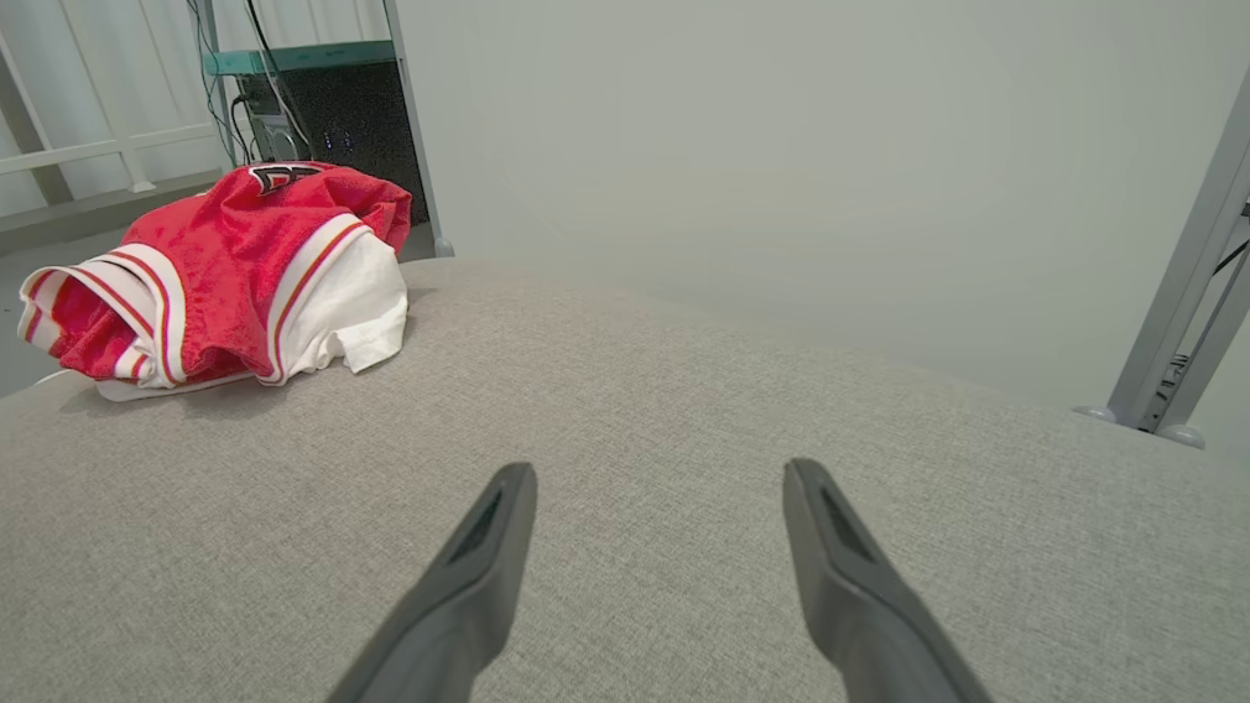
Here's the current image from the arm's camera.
Question: I'd like to know the width of the garment at <219, 279>. I need it in centimeters. Leave out the unit.
Answer: 10.9

